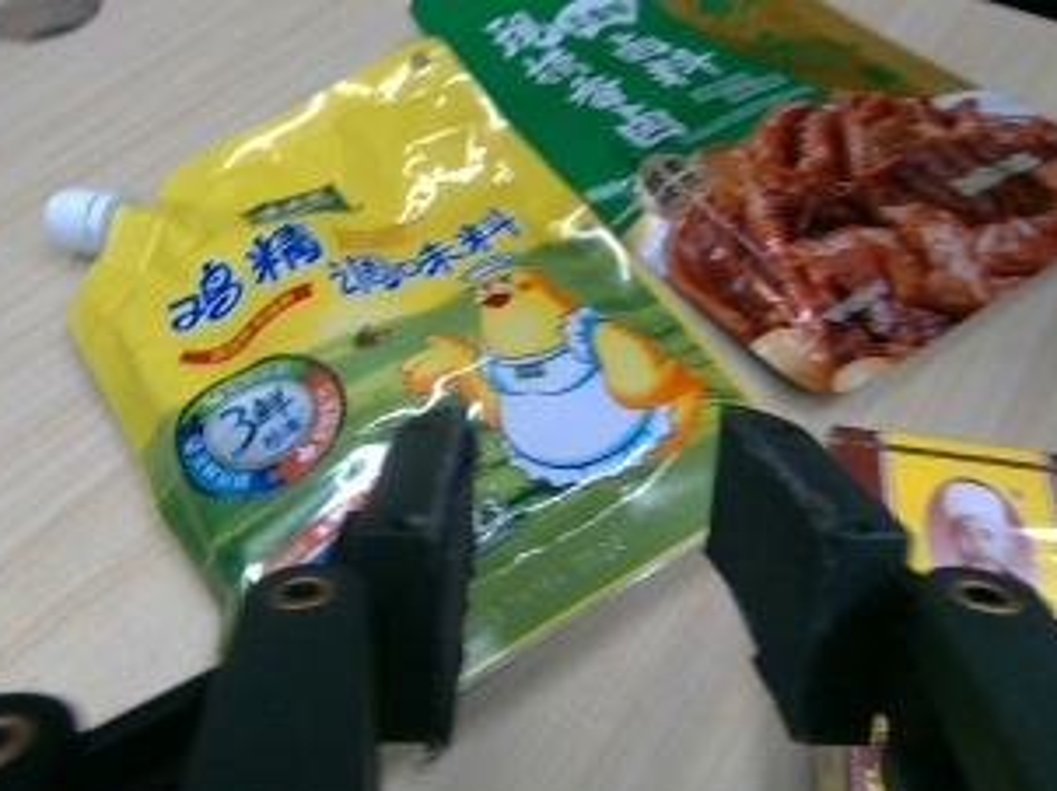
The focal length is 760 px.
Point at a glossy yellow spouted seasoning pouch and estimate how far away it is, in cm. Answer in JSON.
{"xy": [362, 271], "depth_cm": 21.5}
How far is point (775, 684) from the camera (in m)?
0.083
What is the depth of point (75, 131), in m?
0.285
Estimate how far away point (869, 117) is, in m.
0.263
